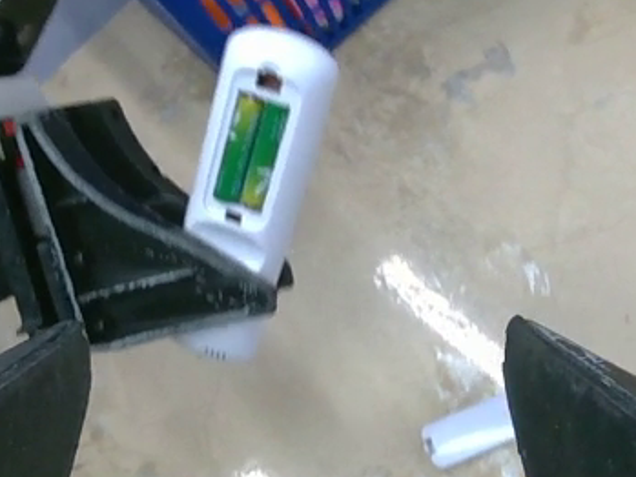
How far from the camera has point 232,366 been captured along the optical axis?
49.5 cm

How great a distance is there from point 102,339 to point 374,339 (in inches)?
8.57

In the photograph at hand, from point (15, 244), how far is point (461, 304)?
27.9cm

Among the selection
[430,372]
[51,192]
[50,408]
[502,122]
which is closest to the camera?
[50,408]

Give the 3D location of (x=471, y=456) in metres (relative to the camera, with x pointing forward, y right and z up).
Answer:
(0.413, 0.088, -0.126)

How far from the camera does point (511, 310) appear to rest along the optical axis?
0.447 metres

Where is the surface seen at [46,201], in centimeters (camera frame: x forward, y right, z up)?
(27.8, -10.6, 1.5)

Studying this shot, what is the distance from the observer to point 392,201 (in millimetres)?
510

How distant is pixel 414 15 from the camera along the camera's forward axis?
0.577 m

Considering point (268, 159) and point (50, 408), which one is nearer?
point (50, 408)

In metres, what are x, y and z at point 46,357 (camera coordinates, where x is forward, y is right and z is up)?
(0.123, -0.047, -0.021)

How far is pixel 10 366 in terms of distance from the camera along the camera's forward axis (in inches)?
4.43

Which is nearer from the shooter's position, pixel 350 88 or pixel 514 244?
pixel 514 244

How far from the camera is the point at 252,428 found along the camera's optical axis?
47.1cm

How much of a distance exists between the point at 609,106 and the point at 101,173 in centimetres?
35.0

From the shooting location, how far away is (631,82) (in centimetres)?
48.7

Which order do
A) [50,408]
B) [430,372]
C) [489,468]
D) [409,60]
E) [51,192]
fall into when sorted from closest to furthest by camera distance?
[50,408], [51,192], [489,468], [430,372], [409,60]

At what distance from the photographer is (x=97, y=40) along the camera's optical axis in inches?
27.74

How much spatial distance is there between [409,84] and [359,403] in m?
0.245

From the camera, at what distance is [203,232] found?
299 mm

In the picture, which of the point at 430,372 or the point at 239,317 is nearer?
the point at 239,317

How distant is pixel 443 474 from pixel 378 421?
0.051 m

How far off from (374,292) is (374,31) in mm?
227
